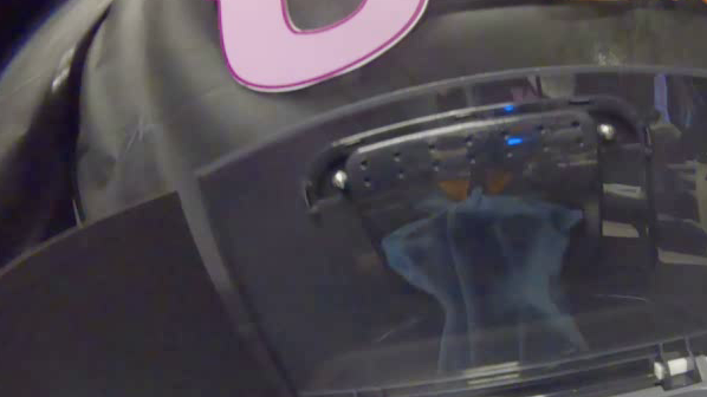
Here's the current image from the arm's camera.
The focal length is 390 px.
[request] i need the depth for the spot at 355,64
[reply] 15.1 in or so.
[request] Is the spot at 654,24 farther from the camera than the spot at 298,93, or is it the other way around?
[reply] I'd go with the spot at 298,93.
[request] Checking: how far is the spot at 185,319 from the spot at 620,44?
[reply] About 17.4 in apart.
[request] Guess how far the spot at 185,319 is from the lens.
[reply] About 8.7 in from the camera.
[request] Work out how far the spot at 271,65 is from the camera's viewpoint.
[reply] Maybe 16.5 in.
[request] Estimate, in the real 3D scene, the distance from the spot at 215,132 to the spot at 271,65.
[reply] 4.6 in
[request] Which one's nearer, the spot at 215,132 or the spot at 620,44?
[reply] The spot at 620,44 is closer.
